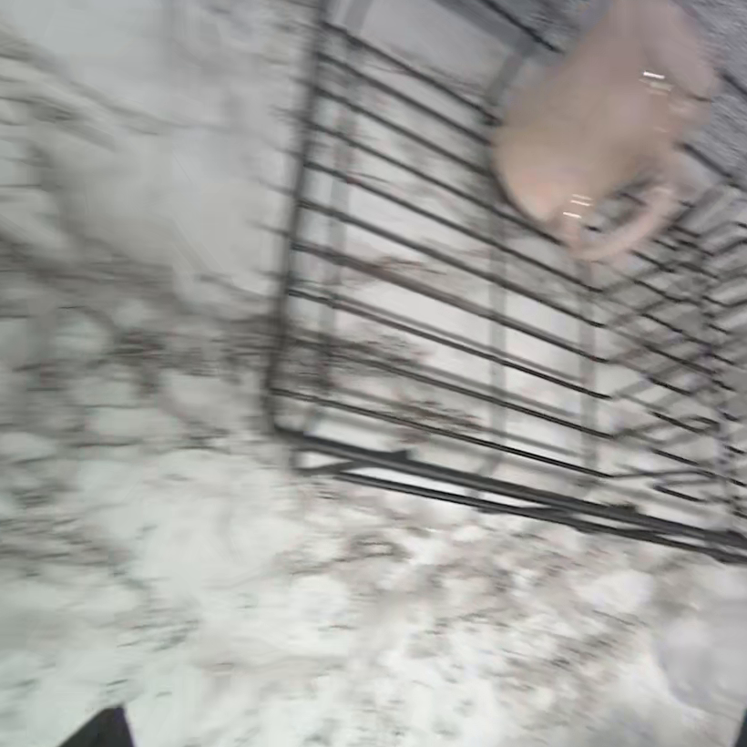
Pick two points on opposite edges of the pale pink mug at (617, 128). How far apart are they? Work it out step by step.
True span ~ 11.0 cm
Opposite edges: (557, 56), (681, 203)
Span in the image = sqrt((681 - 557)**2 + (203 - 56)**2) = 192 px
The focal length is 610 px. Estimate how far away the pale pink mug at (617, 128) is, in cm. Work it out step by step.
Distance from the camera = focal length * true span / span in the image = 610 * 11.0 / 192 = 34.9 cm
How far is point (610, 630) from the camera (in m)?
0.382
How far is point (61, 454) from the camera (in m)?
0.247
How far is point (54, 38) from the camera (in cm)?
29.2
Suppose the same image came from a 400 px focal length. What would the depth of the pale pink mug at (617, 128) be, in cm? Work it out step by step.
Distance from the camera = focal length * true span / span in the image = 400 * 11.0 / 192 = 22.9 cm
